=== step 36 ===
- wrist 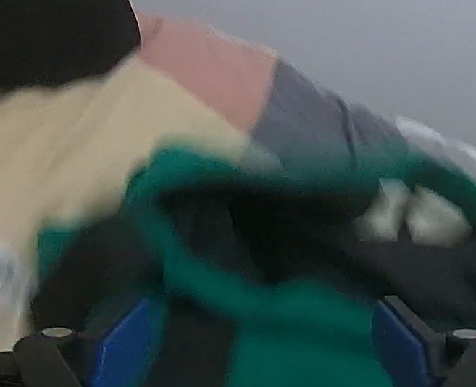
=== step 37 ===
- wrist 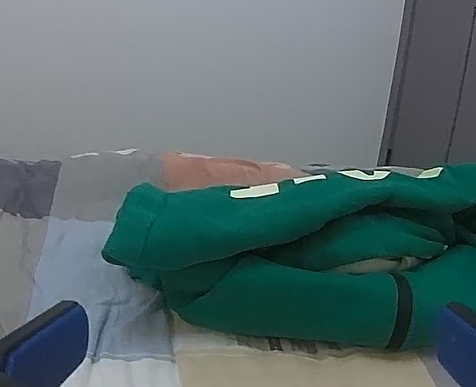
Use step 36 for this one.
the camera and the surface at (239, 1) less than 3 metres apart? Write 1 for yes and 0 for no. 1
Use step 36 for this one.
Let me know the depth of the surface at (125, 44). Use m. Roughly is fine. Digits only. 0.5
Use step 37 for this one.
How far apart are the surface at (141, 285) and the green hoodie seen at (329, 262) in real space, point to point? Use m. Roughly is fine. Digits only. 0.2
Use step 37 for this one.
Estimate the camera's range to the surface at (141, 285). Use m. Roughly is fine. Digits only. 0.6
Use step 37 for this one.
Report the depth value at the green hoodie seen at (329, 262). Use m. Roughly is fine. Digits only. 0.5
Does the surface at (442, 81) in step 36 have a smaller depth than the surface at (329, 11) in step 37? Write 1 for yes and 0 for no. 1
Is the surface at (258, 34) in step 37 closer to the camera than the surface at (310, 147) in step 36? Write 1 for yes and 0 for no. 0
